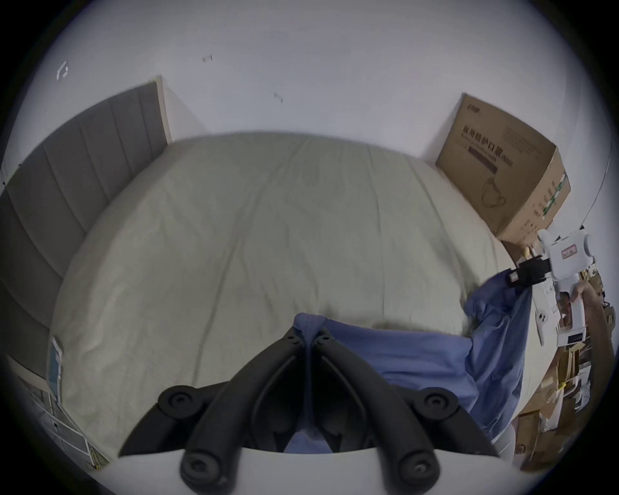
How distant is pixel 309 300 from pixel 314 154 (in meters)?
0.526

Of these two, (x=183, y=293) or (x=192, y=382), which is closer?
(x=192, y=382)

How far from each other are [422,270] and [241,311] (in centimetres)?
34.5

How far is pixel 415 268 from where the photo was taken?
1.091ft

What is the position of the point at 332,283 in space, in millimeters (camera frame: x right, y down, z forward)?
(37, 56, 292)

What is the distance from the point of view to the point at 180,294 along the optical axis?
0.241m

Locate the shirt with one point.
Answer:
(384, 348)

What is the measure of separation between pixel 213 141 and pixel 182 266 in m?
0.645

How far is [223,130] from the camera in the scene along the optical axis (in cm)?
71.1

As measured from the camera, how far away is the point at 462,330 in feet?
0.824

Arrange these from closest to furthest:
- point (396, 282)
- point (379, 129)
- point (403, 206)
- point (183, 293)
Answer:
point (183, 293) → point (396, 282) → point (403, 206) → point (379, 129)

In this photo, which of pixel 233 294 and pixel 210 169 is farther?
pixel 210 169

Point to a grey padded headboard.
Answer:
(76,187)

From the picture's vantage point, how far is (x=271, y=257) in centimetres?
30.8

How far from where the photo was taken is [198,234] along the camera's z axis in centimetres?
31.8

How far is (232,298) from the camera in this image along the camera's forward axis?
25.3 centimetres

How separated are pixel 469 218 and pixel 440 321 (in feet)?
1.684

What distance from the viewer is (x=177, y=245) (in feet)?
0.970

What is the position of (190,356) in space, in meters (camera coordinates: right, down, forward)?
(-0.164, 0.150, 0.189)
